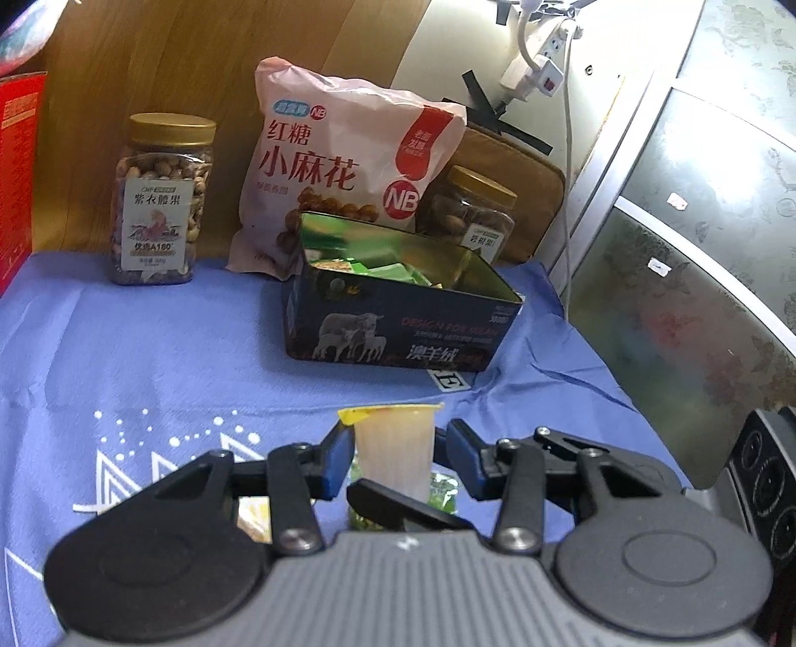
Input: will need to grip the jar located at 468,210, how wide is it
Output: Something like 4.2 in.
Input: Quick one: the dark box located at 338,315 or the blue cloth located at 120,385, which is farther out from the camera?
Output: The dark box is farther.
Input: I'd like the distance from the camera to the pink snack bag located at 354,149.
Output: It's 12.7 in away.
